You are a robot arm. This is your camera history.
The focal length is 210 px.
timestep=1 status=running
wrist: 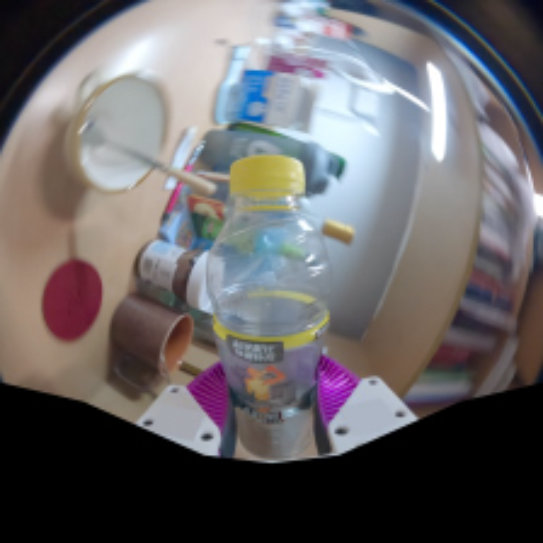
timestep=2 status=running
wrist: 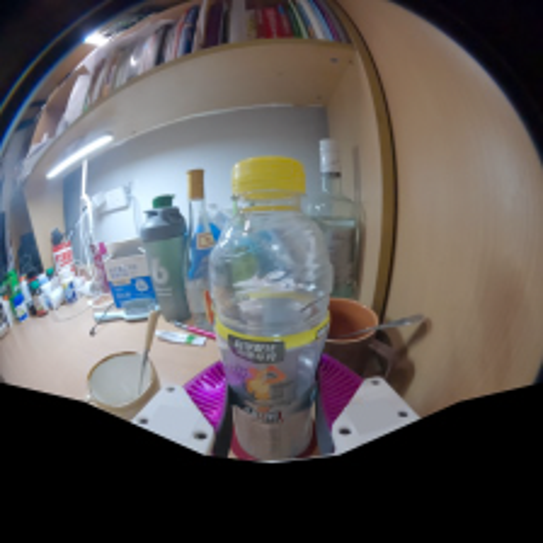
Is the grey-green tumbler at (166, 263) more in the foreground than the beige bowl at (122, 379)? No
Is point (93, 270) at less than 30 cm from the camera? No
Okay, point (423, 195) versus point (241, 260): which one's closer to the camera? Point (241, 260)
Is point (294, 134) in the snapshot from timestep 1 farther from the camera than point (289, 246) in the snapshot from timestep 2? Yes
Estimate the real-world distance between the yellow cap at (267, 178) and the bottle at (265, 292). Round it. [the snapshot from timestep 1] 5 cm
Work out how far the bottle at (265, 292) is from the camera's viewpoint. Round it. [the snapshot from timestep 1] 8 cm
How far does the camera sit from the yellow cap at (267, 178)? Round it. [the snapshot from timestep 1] 8 cm
